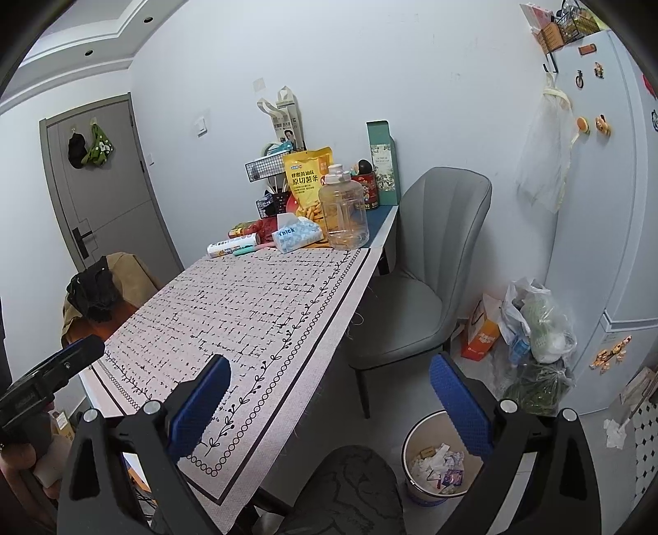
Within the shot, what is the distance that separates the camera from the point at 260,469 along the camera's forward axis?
24.0cm

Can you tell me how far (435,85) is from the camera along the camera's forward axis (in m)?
0.69

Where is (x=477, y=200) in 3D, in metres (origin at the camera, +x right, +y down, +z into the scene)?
(0.407, -0.224, 0.583)

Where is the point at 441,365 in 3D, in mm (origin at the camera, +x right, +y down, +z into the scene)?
(50, 37, 100)

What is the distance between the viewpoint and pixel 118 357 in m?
0.46

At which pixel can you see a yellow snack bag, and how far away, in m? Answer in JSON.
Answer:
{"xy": [306, 181], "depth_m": 0.834}

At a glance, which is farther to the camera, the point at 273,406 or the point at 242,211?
the point at 242,211

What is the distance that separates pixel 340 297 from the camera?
1.700ft

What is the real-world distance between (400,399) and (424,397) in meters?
0.11

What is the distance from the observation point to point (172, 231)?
181.7 cm

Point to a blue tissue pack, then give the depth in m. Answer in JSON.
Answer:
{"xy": [294, 237], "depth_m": 0.745}

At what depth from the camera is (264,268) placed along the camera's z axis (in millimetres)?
702

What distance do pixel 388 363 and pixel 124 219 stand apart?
206.4 cm

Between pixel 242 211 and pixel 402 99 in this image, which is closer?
pixel 402 99

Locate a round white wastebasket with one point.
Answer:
(411, 486)

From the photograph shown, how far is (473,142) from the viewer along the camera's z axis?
761 millimetres

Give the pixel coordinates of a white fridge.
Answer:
(609, 206)

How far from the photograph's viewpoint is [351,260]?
0.64 meters

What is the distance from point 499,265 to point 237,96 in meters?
1.56

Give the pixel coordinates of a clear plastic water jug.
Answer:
(344, 214)

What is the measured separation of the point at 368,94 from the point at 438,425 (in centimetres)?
118.9

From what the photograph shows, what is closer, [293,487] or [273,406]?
[273,406]
